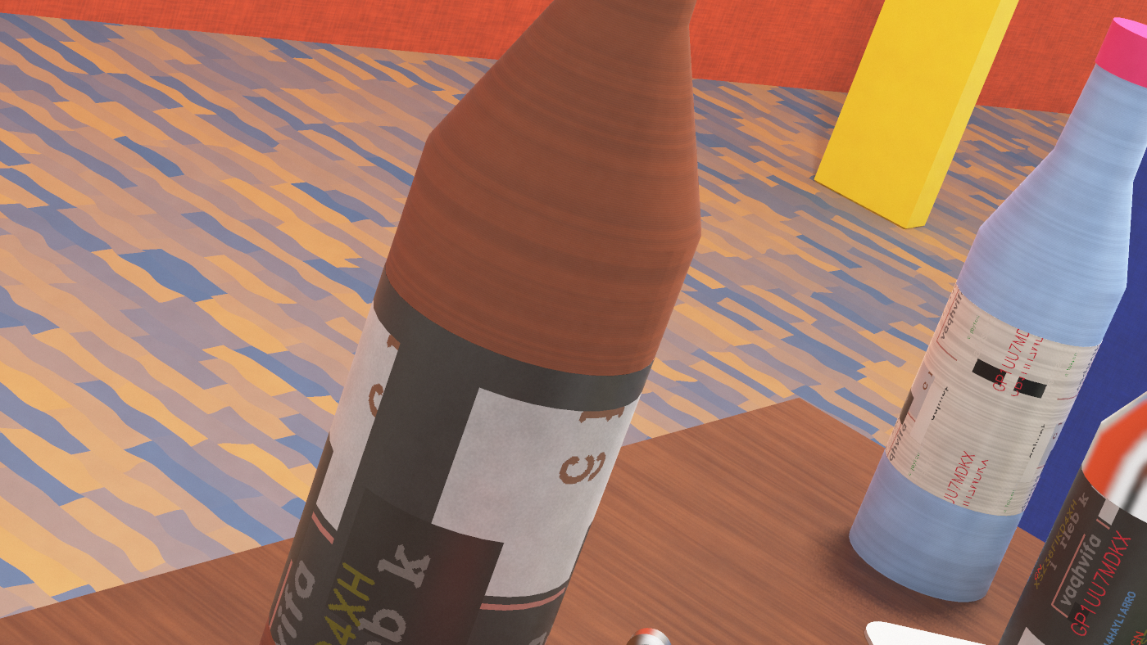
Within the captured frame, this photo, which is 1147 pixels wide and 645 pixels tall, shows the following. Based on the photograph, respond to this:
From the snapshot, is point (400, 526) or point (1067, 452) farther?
point (1067, 452)

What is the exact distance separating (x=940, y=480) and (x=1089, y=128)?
14.6 cm

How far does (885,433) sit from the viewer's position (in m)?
3.08

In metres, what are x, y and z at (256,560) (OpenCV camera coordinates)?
(-0.104, 0.078, 0.764)

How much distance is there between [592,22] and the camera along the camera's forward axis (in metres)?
0.58

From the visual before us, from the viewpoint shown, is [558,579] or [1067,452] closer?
[558,579]

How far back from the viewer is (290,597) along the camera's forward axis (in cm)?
63.7

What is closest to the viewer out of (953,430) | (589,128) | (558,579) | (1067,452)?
(589,128)

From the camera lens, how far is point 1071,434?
135.6 cm

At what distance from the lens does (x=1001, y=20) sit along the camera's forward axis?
3.90 metres

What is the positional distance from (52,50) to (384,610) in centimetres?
288.4

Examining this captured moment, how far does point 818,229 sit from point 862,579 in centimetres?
295.5

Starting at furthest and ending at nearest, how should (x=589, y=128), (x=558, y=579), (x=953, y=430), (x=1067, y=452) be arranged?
(x=1067, y=452) → (x=953, y=430) → (x=558, y=579) → (x=589, y=128)

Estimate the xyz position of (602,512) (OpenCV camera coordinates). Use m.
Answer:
(0.011, 0.072, 0.886)

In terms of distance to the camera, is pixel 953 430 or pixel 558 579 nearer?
pixel 558 579

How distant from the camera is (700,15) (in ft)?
14.50

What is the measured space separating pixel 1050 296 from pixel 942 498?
0.09 m

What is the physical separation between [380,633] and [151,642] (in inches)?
4.37

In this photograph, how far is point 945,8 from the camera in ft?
12.86

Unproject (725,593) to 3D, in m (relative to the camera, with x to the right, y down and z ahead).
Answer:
(0.056, 0.100, 0.859)

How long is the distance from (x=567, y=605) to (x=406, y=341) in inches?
9.18

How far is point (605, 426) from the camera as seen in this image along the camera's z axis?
0.61 meters

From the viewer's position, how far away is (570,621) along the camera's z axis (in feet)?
2.62
